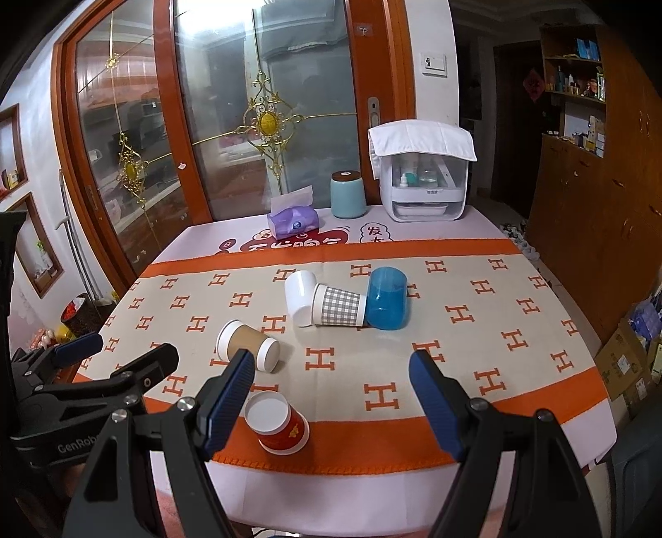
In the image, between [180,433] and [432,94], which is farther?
[432,94]

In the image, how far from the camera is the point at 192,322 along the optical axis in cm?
47.4

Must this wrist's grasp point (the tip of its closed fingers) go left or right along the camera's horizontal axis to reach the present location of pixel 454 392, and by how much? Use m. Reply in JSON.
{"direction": "right", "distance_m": 0.049}

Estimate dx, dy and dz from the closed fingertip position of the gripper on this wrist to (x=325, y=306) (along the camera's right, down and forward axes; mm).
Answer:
(-11, -2, 272)

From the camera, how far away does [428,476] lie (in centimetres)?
22.5

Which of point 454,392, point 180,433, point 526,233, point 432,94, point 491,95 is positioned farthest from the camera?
point 491,95

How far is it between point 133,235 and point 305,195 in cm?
131.0

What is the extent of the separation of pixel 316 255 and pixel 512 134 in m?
3.221

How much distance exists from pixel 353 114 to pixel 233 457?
91.9 cm

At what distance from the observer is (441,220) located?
28.25 inches

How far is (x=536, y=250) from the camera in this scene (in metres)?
1.684

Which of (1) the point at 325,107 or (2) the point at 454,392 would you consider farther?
(1) the point at 325,107

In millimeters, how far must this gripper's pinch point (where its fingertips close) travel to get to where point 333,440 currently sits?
225

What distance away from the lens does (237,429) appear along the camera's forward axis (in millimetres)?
298

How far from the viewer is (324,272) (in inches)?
22.20

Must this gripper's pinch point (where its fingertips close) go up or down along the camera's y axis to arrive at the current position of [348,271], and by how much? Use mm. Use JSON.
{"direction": "up", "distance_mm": 66}

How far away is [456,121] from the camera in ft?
2.120

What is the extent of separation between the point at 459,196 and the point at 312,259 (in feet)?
1.547

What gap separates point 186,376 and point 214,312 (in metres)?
0.161

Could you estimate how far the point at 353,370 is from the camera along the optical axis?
1.202 ft

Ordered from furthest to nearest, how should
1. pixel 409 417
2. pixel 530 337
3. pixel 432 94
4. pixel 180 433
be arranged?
pixel 432 94
pixel 530 337
pixel 409 417
pixel 180 433

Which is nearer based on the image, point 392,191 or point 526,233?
point 392,191

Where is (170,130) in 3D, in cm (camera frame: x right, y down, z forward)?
(-58.7, -56.3, 65.2)

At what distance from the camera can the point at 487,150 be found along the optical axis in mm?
2603

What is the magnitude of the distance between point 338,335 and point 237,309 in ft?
0.718

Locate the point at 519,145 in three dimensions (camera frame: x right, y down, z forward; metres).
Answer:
(2.205, -1.633, 2.014)

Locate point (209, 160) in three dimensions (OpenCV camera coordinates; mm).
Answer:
(-448, -459, 774)
